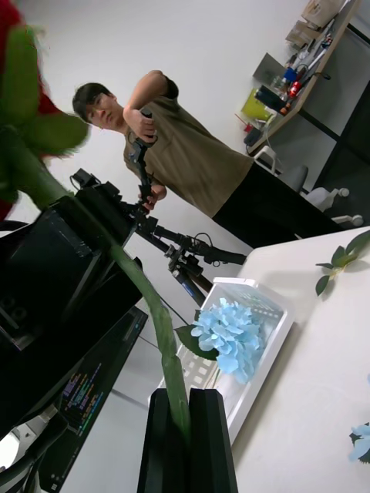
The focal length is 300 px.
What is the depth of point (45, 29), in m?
2.24
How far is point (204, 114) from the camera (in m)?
2.41
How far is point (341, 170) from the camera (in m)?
2.38
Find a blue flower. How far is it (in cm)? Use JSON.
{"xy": [239, 341], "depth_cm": 57.7}
